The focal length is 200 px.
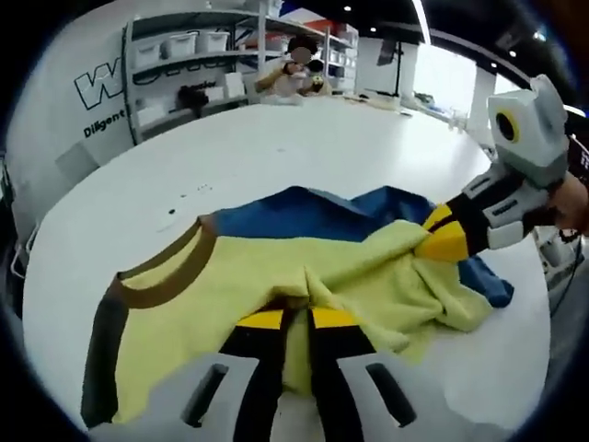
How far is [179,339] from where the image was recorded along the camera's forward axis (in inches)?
4.12

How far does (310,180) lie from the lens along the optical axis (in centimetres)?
27.1

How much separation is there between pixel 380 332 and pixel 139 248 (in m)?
0.249

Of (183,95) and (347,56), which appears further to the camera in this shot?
(347,56)

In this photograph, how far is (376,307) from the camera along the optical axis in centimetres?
11.9

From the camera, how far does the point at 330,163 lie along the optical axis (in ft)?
1.041

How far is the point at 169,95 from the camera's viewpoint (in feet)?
5.042

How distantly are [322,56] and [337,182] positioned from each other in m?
3.523

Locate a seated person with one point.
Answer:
(294, 74)

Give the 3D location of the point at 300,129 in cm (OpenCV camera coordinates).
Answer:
(0.4, -24.0, 47.4)

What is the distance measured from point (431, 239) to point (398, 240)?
0.028 meters

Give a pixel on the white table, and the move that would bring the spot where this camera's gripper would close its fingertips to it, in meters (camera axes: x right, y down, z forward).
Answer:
(305, 147), offset (0.015, -0.196, 0.247)

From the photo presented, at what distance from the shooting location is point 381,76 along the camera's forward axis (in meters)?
3.299

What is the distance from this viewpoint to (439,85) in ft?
9.882

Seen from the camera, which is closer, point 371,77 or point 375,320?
point 375,320

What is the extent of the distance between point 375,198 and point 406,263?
0.333 feet

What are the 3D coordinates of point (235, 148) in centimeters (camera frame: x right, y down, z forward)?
(-13.2, -14.9, 37.0)

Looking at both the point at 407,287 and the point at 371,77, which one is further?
the point at 371,77

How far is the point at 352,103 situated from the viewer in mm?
1005

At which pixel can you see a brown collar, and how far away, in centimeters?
[170,272], 14.5 centimeters
